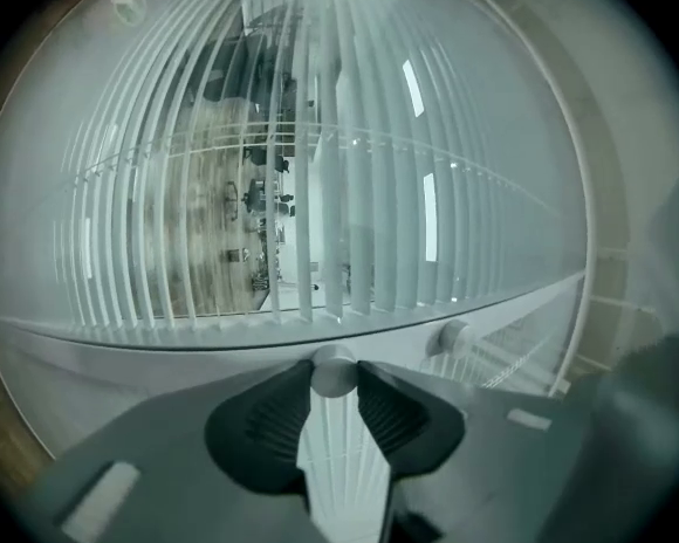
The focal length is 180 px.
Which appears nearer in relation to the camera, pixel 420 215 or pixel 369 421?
pixel 369 421

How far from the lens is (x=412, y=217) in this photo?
138 millimetres

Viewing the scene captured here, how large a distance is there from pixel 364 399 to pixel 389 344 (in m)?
0.039

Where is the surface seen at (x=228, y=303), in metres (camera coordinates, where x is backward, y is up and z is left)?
(-0.120, -0.024, 0.085)

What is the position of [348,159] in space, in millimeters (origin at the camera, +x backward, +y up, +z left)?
(-124, 87, -7)

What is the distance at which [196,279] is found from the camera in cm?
11.1

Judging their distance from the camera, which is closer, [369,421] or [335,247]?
[369,421]

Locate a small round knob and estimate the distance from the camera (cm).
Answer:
(335, 371), 10.5 cm

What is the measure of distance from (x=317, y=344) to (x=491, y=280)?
0.205m

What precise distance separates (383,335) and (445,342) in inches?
2.05

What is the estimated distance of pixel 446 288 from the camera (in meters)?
0.153

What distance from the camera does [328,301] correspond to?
136 mm

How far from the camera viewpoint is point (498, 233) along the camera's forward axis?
0.169 metres

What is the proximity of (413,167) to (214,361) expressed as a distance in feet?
0.692

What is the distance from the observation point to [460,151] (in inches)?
5.72

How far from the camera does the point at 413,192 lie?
0.447 feet

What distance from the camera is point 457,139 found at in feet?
0.470

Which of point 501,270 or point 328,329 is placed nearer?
point 328,329
